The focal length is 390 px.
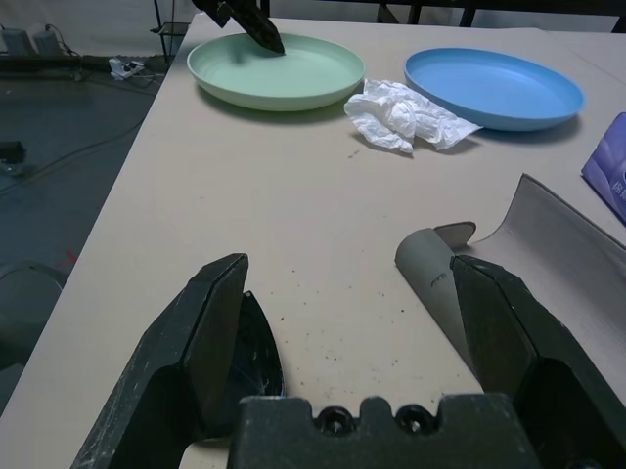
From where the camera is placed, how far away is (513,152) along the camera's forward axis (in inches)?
13.77

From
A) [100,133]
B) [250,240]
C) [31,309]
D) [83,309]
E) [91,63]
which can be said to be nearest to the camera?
[83,309]

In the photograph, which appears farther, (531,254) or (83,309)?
(531,254)

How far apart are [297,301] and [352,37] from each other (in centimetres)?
47.3

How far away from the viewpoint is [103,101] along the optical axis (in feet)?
6.48

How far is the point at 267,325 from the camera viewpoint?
0.18 m

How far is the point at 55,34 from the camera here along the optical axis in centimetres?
205.2

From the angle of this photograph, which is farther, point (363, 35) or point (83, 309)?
point (363, 35)

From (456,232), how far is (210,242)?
0.494ft

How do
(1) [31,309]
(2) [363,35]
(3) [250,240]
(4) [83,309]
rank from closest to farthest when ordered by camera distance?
(4) [83,309] < (3) [250,240] < (1) [31,309] < (2) [363,35]

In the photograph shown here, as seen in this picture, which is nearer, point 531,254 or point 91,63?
point 531,254

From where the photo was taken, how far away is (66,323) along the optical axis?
188 millimetres

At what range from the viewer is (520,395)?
0.08m

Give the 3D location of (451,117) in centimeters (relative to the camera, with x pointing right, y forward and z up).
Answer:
(12.9, 35.2, 10.6)

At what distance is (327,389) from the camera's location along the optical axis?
178mm

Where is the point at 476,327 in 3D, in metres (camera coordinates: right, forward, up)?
(0.044, 0.102, -0.025)

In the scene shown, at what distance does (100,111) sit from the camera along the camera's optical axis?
6.218 ft

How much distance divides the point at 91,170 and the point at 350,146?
1.53 m

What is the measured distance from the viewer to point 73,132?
1.74 meters

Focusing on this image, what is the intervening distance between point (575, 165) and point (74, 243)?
4.493ft

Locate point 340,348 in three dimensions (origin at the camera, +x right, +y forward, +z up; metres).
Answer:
(0.015, 0.194, -0.058)

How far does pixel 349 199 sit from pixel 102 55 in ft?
8.04

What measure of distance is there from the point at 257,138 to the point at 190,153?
59 mm
